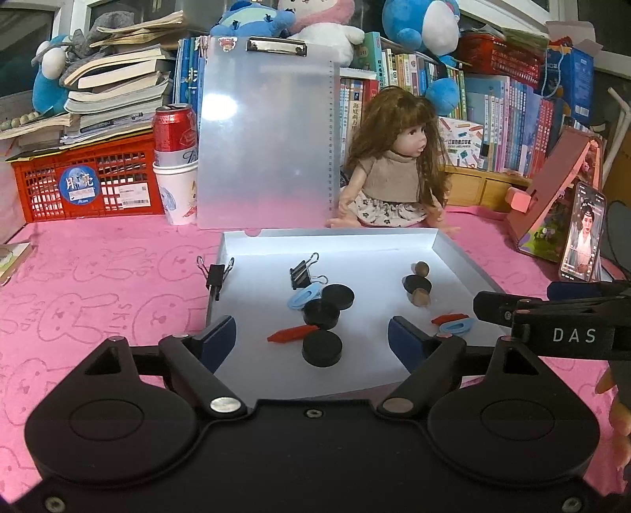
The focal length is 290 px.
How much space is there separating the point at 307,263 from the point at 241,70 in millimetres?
321

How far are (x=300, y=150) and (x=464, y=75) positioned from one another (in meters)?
0.477

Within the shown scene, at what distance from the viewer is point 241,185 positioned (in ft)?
1.401

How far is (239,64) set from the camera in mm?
392

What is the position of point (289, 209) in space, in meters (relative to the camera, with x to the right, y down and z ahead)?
(-0.037, -0.060, 0.448)

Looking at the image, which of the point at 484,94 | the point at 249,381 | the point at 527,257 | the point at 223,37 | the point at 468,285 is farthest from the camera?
the point at 484,94

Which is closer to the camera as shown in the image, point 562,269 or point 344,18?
point 562,269

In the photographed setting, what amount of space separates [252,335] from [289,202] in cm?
24.7

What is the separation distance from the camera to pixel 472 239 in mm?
462

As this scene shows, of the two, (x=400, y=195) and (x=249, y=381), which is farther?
(x=400, y=195)

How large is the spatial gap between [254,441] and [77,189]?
0.588 meters

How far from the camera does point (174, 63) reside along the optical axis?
15.18 inches

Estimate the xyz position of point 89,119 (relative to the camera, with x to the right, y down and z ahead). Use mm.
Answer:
(-377, -218, 352)

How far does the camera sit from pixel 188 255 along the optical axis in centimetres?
35.9

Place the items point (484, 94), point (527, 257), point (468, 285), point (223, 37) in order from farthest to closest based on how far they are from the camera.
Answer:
1. point (484, 94)
2. point (527, 257)
3. point (223, 37)
4. point (468, 285)

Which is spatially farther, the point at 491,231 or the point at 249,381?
the point at 491,231

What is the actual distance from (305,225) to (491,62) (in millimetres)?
559

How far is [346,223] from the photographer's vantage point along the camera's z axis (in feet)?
1.436

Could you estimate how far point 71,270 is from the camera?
0.985 feet

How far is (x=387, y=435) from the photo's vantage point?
5.0 cm

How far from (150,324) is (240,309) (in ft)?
0.308

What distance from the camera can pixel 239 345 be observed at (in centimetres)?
23.8

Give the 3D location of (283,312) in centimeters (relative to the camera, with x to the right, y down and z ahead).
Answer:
(-2.9, 6.2, 28.0)
